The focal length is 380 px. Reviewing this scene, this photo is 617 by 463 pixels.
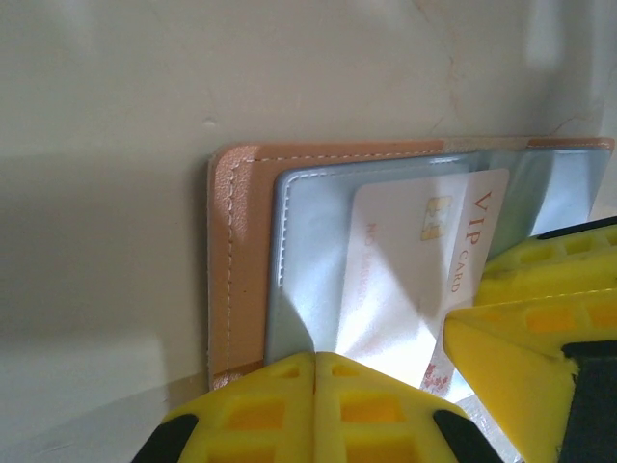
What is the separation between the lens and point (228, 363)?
0.083 m

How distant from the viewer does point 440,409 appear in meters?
0.064

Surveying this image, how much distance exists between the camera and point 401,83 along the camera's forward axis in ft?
0.282

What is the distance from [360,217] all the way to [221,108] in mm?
39

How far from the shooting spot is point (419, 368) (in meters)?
0.124

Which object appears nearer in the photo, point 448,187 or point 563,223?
point 448,187

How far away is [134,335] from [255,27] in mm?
61

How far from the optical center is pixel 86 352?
6.9cm

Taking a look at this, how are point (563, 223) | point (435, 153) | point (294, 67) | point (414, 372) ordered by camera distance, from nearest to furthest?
point (294, 67), point (435, 153), point (414, 372), point (563, 223)

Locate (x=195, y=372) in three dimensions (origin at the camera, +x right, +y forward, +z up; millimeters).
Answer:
(-25, 84, -32)

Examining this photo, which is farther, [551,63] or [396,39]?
[551,63]

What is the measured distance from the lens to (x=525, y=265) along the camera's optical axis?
0.396ft

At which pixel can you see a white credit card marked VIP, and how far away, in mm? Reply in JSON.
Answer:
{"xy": [405, 260], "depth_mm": 101}

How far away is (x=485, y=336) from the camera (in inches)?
3.86

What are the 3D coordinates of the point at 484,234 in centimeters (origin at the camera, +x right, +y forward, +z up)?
(5.5, 11.8, -0.1)

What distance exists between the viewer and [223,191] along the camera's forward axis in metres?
0.068

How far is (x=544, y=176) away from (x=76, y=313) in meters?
0.140

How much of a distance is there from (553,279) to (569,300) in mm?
20
